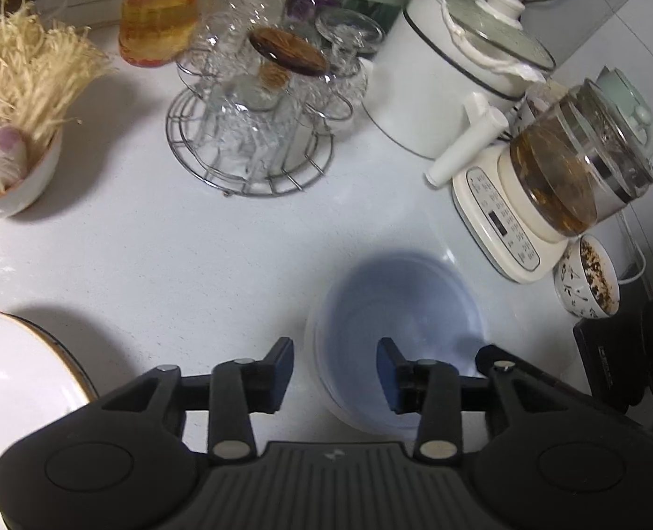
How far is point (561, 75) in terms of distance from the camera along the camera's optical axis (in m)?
0.702

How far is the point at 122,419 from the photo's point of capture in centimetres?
6.3

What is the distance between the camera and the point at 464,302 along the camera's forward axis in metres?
0.192

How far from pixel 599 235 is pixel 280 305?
66.5 cm

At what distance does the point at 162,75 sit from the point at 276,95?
0.196 meters

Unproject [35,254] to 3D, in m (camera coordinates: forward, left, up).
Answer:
(0.207, 0.232, 0.008)

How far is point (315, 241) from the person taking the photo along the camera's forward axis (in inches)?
11.98

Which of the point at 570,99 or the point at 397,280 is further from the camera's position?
the point at 570,99

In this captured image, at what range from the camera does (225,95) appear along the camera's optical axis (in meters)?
0.218

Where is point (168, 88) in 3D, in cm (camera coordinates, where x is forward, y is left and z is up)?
(31.0, 16.9, 18.7)

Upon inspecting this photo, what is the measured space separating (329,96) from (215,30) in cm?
11.6

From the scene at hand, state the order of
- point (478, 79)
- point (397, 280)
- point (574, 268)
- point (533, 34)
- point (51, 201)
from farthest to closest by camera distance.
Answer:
point (533, 34) > point (574, 268) > point (478, 79) > point (51, 201) > point (397, 280)

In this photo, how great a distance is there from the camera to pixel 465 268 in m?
0.361

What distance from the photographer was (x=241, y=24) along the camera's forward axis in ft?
0.709

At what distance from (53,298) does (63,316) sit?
1.7 cm

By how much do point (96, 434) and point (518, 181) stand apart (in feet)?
1.433

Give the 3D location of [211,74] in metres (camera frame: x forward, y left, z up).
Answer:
(0.230, 0.089, 0.145)

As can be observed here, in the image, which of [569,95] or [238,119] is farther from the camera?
[569,95]

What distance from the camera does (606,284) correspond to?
0.403 metres

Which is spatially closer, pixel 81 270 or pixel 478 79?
pixel 81 270

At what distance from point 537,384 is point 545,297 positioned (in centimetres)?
39.6

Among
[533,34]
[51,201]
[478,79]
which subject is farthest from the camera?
[533,34]

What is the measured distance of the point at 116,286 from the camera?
227mm
